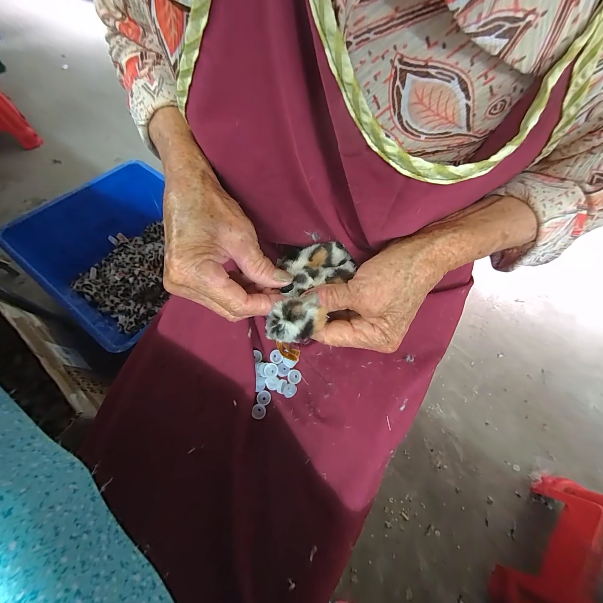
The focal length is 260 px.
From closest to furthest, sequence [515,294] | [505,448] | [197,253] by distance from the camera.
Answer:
[197,253] → [505,448] → [515,294]

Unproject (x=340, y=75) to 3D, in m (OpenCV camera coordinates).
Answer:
(0.016, -0.096, 0.109)

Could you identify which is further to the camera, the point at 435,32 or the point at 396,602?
the point at 396,602

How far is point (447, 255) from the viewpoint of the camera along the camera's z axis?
0.18 meters

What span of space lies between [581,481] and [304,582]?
3.361 ft

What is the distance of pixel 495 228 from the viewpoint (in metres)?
0.19

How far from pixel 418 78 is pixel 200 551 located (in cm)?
36.8

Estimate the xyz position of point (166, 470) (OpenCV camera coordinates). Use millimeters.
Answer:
(-135, 170, 256)

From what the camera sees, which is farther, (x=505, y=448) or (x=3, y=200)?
(x=3, y=200)

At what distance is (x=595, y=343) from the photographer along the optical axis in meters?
1.02

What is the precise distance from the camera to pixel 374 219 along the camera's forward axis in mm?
171

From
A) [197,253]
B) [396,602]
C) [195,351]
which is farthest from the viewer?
[396,602]

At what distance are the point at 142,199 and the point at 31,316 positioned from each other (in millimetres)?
631

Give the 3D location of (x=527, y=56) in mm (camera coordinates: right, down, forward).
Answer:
(93, -101, 105)

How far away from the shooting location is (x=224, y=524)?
23.3cm

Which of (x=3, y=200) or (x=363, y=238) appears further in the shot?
(x=3, y=200)

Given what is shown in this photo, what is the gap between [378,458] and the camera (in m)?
0.23

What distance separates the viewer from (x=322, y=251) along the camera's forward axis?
0.22m

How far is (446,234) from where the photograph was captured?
0.594ft

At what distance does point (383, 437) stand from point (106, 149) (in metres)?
2.11

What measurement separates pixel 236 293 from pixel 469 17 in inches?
6.62

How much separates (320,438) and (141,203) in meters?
1.18

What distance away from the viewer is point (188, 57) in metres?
0.14
